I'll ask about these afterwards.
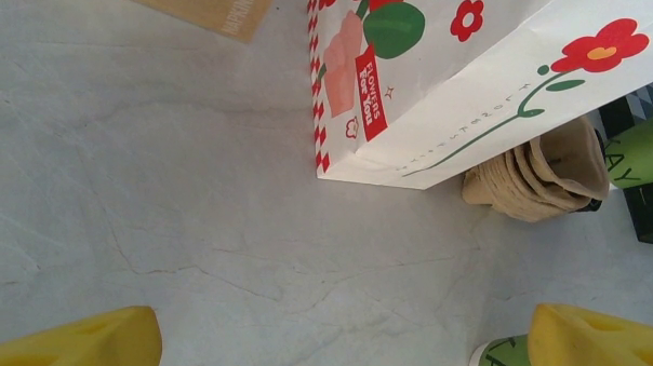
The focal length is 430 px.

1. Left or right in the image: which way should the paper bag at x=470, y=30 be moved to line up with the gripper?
left
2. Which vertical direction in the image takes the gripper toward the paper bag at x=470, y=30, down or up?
up
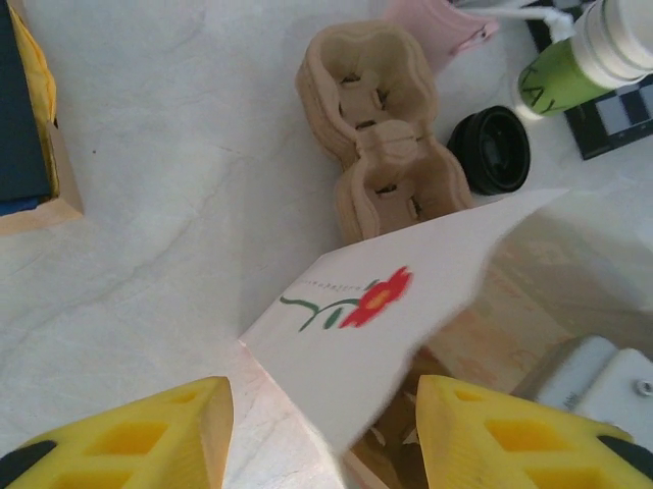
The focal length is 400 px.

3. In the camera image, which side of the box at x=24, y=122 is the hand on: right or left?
right
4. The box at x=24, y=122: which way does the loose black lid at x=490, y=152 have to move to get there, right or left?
left
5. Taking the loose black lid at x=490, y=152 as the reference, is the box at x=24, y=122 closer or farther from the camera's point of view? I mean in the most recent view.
closer
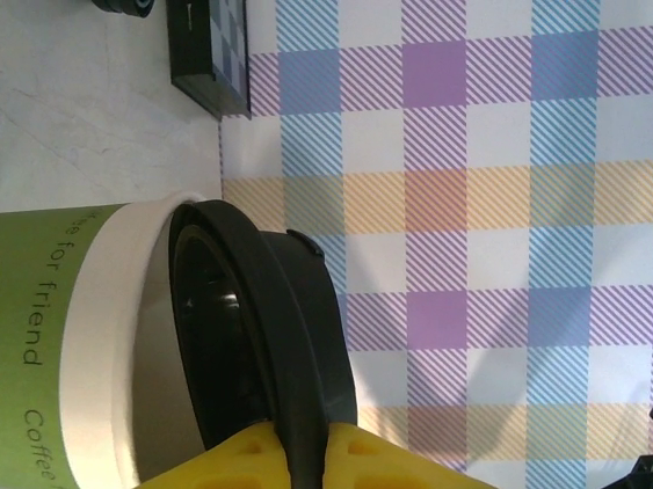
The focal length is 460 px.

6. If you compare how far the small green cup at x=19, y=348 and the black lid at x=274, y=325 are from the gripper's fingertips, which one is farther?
the small green cup
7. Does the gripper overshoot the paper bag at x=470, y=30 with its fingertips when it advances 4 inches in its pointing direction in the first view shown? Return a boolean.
false
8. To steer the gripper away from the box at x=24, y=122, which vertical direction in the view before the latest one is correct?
down
